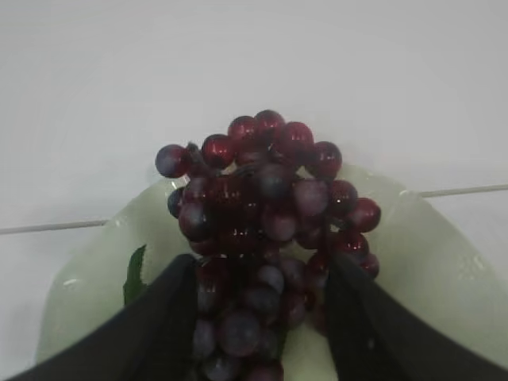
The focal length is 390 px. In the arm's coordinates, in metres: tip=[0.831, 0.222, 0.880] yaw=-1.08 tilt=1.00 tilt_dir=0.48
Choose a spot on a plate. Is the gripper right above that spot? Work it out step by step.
Plate: at (445, 270)
Where the gripper would land: (257, 334)
Offset right in the picture ≈ 0.099 m
Offset up in the picture ≈ 0.037 m
Picture right, in the arm's axes = (cos(yaw), sin(yaw)) = (cos(-1.08), sin(-1.08)) = (0.471, -0.882)
Picture up, in the arm's axes = (-sin(yaw), cos(yaw)) = (0.882, 0.471)
Move = offset right × picture right + offset up × picture up = 0.099 × (0.471, -0.882) + 0.037 × (0.882, 0.471) = (0.079, -0.070) m
New position = tip + move = (0.831, 0.222) + (0.079, -0.070) = (0.910, 0.152) m
Length of the move = √(0.079² + (-0.070)²) = 0.106 m
Lined up (within 0.02 m)? 0.106 ≥ 0.02, so no
